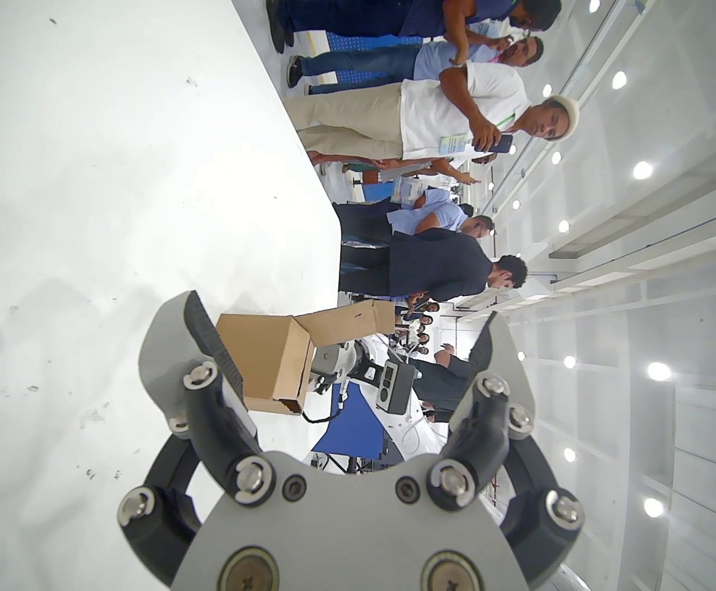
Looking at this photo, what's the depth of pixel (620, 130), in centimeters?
335.7 cm

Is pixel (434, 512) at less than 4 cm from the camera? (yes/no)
no

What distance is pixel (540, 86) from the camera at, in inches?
153.2 in

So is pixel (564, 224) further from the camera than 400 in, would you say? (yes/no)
no

